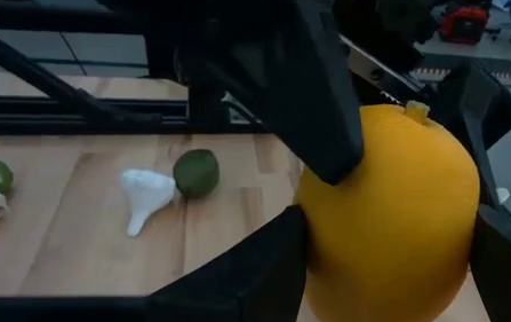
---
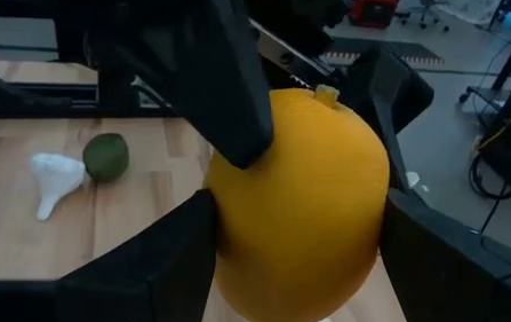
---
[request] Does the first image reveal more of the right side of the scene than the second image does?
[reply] no
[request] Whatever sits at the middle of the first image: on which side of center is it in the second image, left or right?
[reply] left
